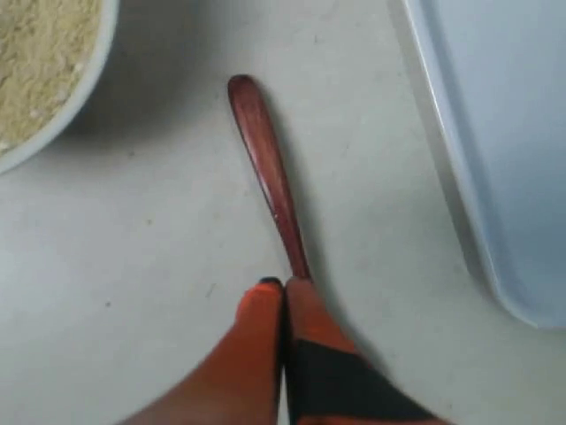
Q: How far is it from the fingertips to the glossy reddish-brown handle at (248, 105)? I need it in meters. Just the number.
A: 0.099
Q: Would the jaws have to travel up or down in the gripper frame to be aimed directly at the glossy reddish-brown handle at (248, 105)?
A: up
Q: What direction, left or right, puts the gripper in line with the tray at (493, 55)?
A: right
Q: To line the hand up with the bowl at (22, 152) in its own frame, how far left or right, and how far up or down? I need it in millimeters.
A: left: 81, then up: 36
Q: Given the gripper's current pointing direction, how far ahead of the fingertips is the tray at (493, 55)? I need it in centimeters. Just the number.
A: 10.7
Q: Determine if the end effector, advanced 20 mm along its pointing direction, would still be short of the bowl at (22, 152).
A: Yes.
